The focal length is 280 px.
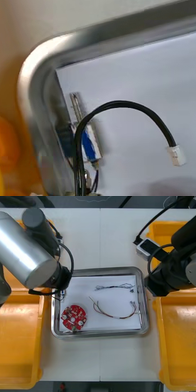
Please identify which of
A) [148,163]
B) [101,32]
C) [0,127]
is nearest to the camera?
[101,32]

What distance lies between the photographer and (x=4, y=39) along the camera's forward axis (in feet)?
0.667

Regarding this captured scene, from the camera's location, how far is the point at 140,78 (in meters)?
0.209

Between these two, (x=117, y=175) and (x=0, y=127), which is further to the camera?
(x=117, y=175)

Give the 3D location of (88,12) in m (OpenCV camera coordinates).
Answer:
(-0.007, -0.062, 0.203)

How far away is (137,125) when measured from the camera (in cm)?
21.6

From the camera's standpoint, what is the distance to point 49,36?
20.4cm

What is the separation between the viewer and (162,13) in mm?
174

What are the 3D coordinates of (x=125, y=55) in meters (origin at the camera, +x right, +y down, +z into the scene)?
(0.020, -0.031, 0.206)

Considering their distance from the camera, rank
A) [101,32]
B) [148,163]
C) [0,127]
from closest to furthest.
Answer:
[101,32], [0,127], [148,163]

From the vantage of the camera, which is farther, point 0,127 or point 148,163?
point 148,163

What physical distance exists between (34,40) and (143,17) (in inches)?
3.17

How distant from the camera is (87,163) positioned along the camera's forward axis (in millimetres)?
217

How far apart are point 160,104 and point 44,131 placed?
3.50 inches

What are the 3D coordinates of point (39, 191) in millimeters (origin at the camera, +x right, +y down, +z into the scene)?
(-48, 77, 224)

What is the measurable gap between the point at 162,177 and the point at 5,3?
0.178 metres

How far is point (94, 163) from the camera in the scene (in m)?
0.211

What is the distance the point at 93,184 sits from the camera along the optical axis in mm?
221

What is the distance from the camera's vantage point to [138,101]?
0.212 m

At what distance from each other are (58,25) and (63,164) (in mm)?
102

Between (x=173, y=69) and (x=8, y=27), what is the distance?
12.5cm

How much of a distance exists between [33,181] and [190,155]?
12.7 centimetres

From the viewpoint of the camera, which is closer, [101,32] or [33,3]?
[101,32]
